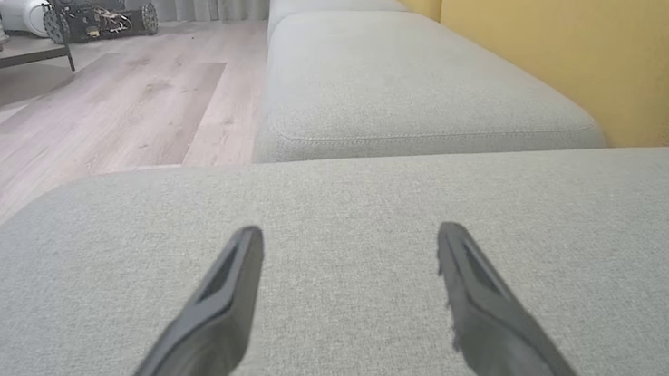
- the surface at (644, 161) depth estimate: 0.47 meters.
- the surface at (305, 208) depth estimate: 0.39 meters.
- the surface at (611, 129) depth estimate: 0.73 meters.
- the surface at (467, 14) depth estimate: 1.34 meters.
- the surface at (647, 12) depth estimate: 0.65 meters.
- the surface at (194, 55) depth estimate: 2.50 meters.
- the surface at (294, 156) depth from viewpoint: 0.64 meters.
